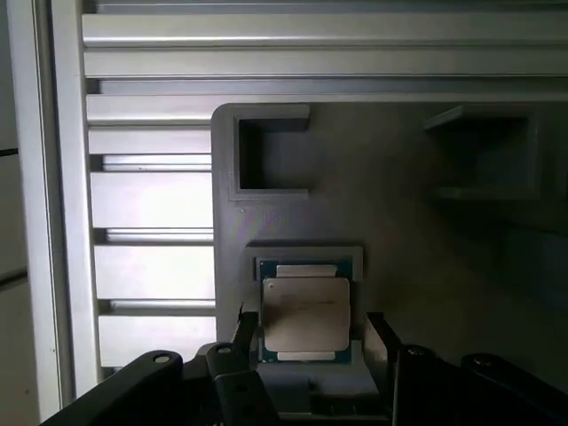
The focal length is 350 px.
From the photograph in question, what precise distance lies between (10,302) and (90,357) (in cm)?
111.5

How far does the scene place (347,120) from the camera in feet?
0.577

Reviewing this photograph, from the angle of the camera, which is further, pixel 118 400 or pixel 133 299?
pixel 133 299

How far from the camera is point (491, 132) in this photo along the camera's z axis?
162 mm

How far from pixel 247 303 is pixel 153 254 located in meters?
0.057

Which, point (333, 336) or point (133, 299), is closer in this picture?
point (333, 336)

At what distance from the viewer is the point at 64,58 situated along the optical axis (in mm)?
180

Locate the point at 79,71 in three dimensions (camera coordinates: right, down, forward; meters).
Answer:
(-0.107, -0.076, 0.180)

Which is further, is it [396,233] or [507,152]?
[396,233]

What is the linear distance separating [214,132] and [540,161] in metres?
0.145

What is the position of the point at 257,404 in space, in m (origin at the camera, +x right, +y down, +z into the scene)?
(-0.006, 0.044, 0.081)

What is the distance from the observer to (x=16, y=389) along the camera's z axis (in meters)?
1.077

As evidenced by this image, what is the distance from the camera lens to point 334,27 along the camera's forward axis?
177mm

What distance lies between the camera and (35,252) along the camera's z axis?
0.618 feet

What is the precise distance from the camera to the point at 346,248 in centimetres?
17.0

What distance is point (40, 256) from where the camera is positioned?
189 millimetres

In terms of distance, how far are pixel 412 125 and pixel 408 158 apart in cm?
1.6
